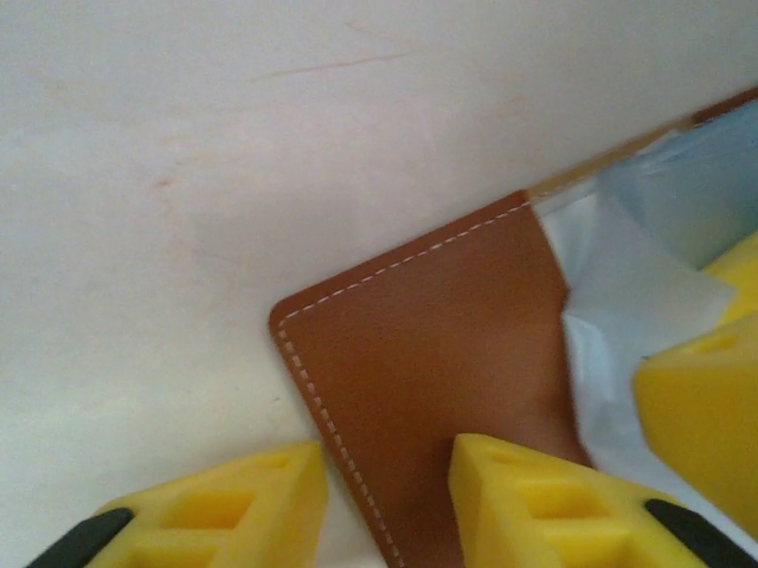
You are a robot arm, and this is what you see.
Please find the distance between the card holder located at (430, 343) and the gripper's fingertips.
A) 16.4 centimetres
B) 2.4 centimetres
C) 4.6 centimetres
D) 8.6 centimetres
B)
